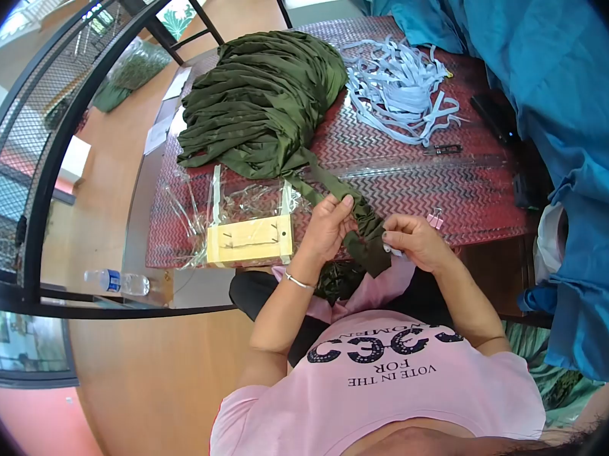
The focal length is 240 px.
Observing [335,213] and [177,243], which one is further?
[177,243]

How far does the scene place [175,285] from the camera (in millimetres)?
562

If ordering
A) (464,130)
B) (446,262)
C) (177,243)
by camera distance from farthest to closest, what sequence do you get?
1. (177,243)
2. (464,130)
3. (446,262)

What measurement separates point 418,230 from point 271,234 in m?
0.276

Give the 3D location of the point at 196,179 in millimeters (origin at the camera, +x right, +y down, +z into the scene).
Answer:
(-291, -129, 579)

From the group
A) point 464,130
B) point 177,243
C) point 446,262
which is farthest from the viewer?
point 177,243

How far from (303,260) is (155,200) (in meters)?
0.529

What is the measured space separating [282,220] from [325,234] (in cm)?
13.8

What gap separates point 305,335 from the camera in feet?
1.952

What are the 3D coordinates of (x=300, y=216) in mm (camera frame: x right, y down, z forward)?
(-7, -24, 481)

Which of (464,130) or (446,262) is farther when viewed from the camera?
(464,130)

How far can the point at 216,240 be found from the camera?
494 mm

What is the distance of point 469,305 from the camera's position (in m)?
0.297

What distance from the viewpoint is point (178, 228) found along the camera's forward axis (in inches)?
21.98

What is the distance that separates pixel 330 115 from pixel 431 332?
0.502 meters

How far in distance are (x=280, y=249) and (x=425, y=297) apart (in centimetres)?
38.8

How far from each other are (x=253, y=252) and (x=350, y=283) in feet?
0.915

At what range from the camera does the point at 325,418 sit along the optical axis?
0.184 metres

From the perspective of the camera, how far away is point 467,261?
2.413 ft

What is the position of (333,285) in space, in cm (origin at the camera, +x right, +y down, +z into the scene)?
(7.7, 15.4, 61.0)

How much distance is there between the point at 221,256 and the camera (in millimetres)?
481

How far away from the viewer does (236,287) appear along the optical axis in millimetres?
563
